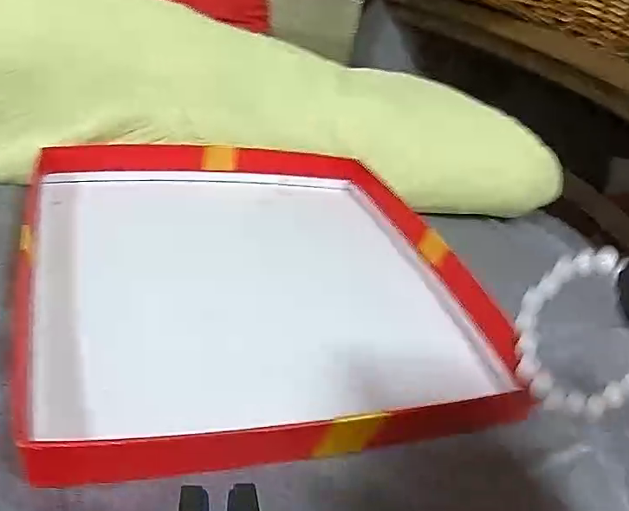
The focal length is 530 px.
Operator: How much distance separates the camera from the spot at pixel (104, 35)?
Robot: Estimated at 364 millimetres.
Operator: Is there a long green cushion in this image? True or false?
Robot: true
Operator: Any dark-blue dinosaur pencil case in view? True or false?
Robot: false
